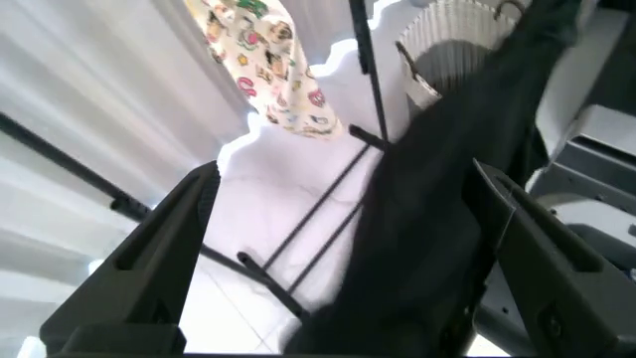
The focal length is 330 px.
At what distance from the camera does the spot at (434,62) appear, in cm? 127 cm
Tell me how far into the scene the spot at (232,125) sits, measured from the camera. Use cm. 143 cm
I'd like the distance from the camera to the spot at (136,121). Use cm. 112 cm
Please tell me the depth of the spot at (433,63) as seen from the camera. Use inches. 50 in
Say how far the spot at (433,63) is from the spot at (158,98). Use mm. 1036 mm
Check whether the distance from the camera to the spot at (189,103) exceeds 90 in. no
